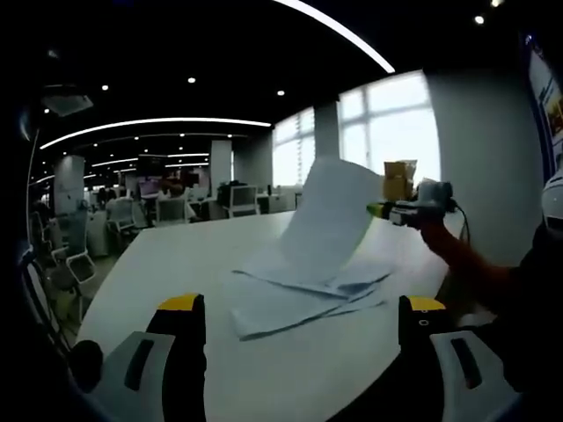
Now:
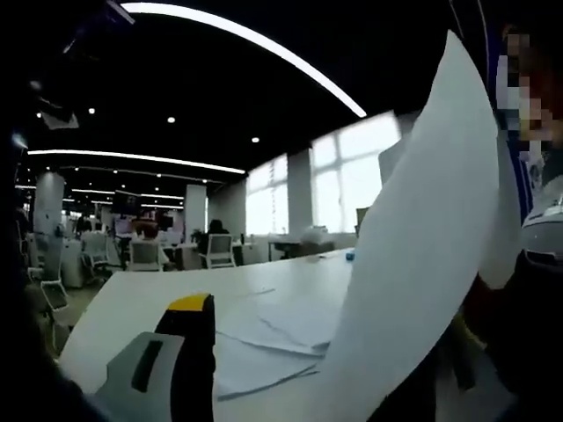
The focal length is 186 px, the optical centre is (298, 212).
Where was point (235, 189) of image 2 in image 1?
[261, 141]
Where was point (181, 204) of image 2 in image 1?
[206, 160]
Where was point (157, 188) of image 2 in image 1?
[180, 147]
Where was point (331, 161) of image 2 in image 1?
[359, 114]
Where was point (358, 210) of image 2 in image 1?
[386, 163]
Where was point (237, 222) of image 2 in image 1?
[264, 174]
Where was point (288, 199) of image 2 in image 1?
[316, 151]
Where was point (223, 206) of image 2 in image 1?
[250, 158]
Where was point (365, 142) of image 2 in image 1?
[394, 98]
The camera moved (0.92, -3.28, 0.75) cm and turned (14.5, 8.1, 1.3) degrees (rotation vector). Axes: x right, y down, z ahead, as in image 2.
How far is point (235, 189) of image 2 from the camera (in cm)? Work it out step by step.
Match in image 1: (261, 141)
Lens distortion: small
With the camera's turn undone = (261, 141) rotated by (-14.5, -8.1, -1.3) degrees = (235, 191)
Shift in y = 191 - 189 = 2 px, too small to triangulate
Depth: about 565.0 cm
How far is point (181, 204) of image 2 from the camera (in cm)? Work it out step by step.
Match in image 1: (206, 160)
Lens distortion: too large to triangulate
Depth: about 568.0 cm
